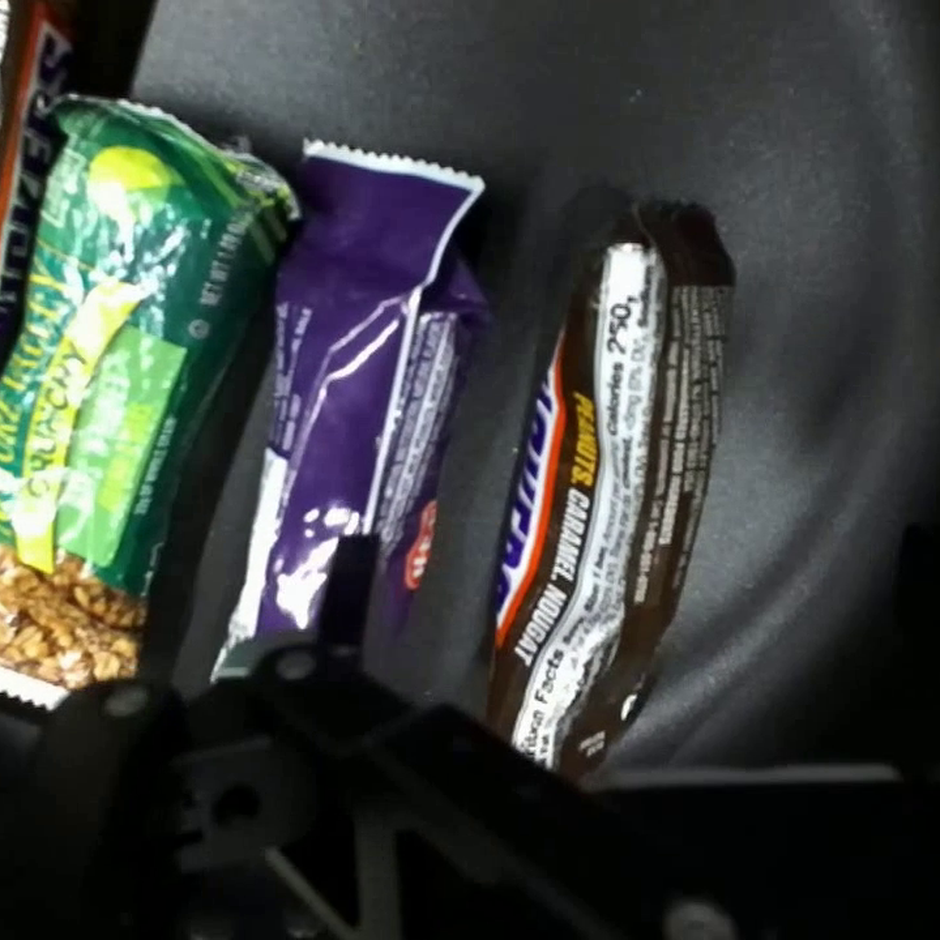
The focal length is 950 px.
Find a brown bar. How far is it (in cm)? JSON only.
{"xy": [615, 496], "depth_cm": 17.2}
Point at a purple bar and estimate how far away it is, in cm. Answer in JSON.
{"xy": [362, 351], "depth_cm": 16.7}
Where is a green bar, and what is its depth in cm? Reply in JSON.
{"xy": [114, 351], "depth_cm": 17.9}
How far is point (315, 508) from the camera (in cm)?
17.5
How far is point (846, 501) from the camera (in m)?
0.19
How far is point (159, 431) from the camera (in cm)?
18.6
